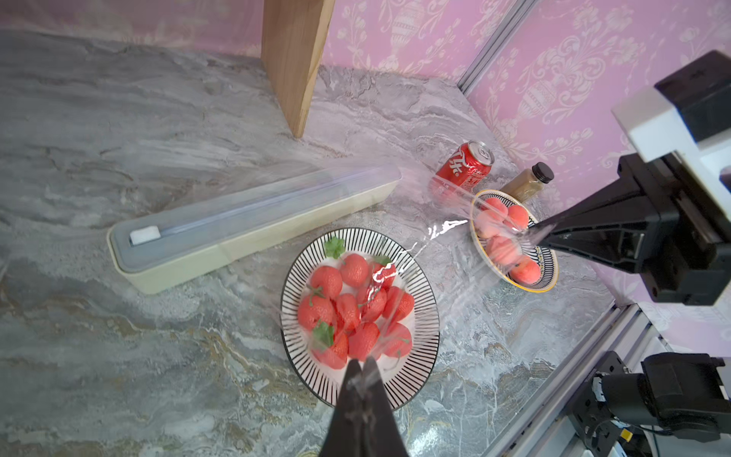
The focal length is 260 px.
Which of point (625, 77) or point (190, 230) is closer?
point (190, 230)

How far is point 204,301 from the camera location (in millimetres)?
282

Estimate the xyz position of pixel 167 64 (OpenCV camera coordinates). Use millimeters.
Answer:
(-318, -243, 416)

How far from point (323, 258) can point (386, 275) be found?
85mm

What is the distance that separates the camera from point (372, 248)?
0.37 m

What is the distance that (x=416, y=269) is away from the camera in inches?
14.42

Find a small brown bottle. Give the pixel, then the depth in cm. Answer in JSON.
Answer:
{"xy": [525, 182], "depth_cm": 53.2}

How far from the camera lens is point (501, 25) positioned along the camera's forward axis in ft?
2.38

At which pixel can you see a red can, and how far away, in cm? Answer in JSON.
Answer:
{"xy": [465, 165], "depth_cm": 43.0}

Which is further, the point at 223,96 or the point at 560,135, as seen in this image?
the point at 560,135

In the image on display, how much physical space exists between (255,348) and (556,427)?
17.24 inches

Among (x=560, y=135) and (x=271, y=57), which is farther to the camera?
(x=560, y=135)

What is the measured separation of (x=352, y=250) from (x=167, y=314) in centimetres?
21.8

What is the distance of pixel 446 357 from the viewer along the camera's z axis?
0.36 meters

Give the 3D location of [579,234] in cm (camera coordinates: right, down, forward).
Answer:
(19.0, 0.8, 22.4)

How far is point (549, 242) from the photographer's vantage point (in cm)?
23.6

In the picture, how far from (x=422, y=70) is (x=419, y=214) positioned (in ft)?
1.60

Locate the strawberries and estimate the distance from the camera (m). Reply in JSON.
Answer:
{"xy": [328, 281], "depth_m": 0.304}

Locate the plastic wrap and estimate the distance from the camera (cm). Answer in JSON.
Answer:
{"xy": [436, 233], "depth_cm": 46.9}

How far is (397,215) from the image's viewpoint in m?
0.45

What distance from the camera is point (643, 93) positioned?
156mm
